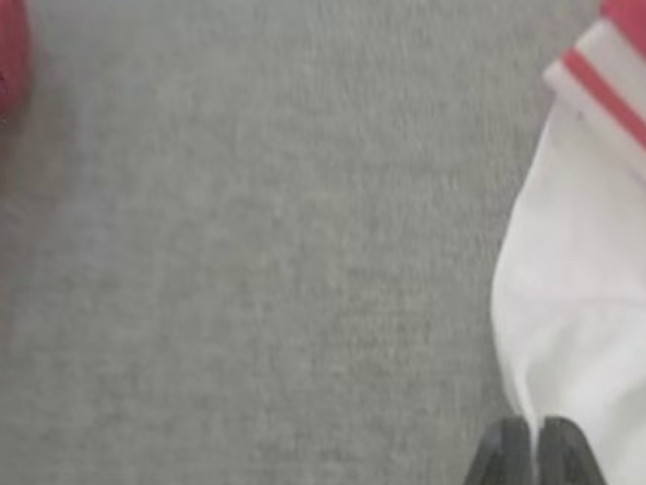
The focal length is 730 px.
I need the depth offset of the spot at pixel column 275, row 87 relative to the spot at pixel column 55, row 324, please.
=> 1.7 inches.
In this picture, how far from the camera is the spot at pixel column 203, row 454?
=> 4.6 inches.
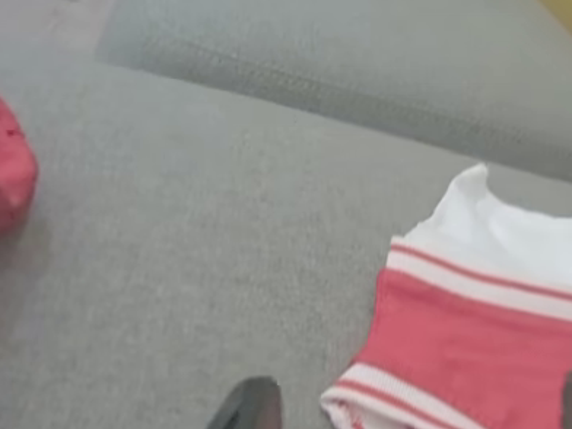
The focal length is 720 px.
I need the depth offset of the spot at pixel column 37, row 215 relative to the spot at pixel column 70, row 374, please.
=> 2.4 inches.
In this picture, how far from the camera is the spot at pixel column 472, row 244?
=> 12.2 inches.
